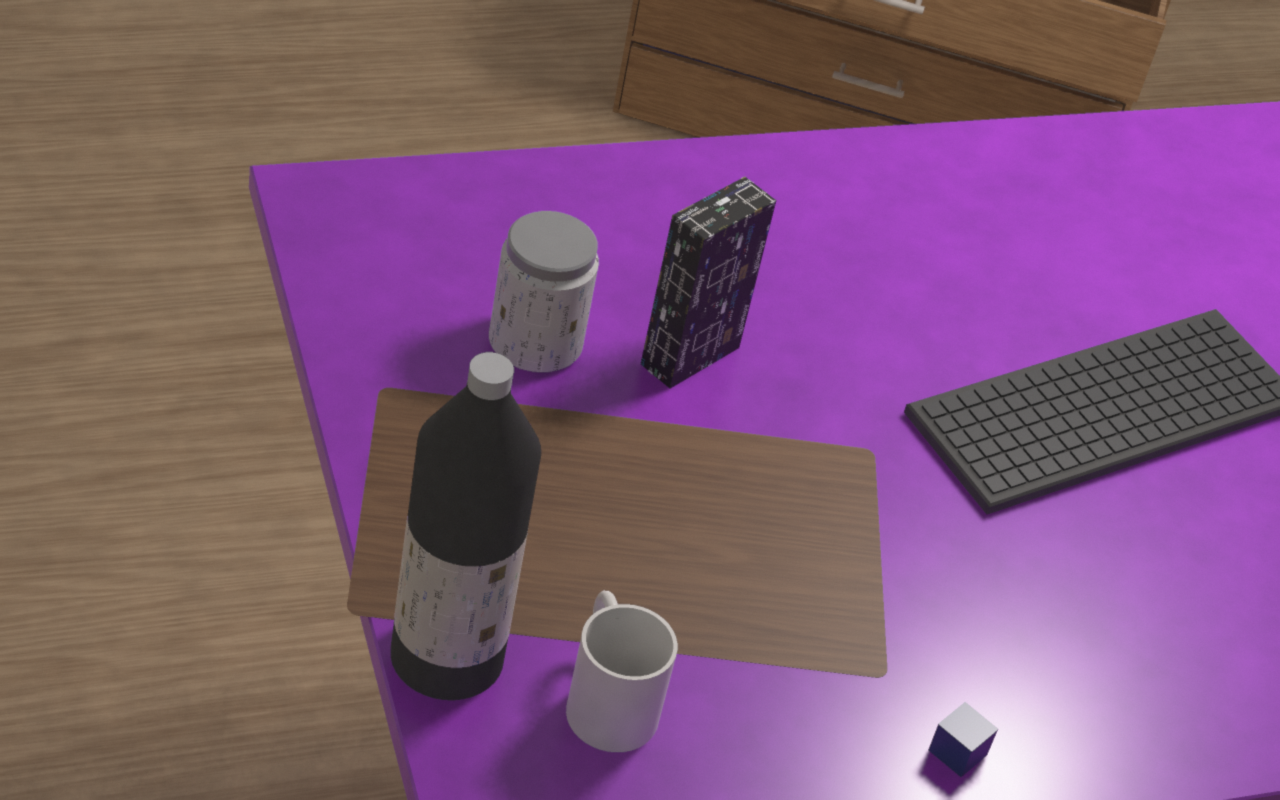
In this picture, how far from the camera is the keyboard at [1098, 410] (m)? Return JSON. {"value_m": 2.17}
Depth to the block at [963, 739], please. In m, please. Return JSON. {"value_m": 1.86}
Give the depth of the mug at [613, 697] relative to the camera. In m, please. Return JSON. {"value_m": 1.80}
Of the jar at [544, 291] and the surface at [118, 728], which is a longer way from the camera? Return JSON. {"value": "surface at [118, 728]"}
